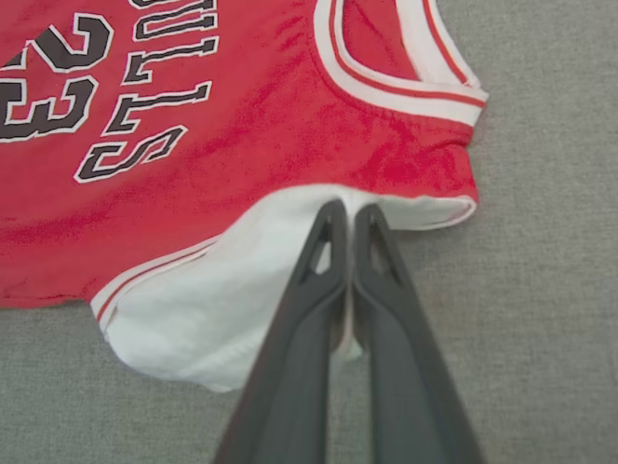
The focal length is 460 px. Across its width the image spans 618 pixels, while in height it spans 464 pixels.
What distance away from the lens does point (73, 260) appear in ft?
0.80

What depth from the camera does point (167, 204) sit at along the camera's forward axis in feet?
0.79

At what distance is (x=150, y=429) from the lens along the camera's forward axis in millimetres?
215

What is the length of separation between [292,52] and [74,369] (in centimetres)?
19.3

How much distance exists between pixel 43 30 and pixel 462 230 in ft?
0.98

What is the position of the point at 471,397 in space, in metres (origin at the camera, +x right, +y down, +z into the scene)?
(0.064, 0.065, 0.180)

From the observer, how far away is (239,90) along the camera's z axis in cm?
24.6

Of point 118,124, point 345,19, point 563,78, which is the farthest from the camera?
point 118,124

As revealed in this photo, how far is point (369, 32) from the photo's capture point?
239 millimetres

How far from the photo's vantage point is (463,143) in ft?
0.67

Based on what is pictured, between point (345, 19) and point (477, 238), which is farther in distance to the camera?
point (345, 19)

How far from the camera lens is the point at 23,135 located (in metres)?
0.28

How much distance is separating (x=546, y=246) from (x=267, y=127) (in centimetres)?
14.6

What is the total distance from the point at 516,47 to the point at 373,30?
0.07 m

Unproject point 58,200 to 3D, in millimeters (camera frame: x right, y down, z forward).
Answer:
(-136, -17, 259)

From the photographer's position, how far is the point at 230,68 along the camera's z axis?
254 millimetres

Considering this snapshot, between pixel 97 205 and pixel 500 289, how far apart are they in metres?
0.20

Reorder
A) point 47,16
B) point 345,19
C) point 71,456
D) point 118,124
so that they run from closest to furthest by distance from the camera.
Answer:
point 71,456, point 345,19, point 118,124, point 47,16

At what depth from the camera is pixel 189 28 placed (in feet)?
0.90

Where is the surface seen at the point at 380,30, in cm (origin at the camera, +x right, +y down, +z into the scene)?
(3.8, -10.9, 23.4)

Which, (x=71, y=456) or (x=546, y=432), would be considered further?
(x=71, y=456)

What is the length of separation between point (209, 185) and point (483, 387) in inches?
6.17

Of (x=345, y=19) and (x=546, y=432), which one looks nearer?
(x=546, y=432)
